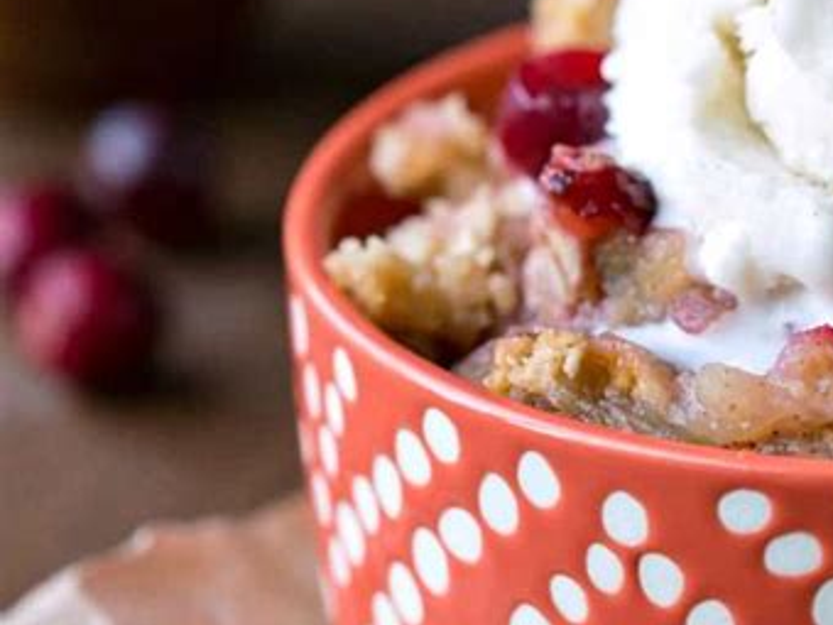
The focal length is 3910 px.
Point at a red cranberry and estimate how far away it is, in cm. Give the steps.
Location: (150, 172)
Edge pixels: (104, 113), (202, 238)
Apparent size = √((202 - 104)² + (238 - 113)²) = 159 px
Real size ≈ 1.8 cm
Depth = focal length × real size / apparent size = 3910 × 1.8 / 159 = 44.3 cm
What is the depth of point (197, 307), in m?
0.431
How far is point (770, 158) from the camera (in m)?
0.298
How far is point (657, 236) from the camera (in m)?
0.300
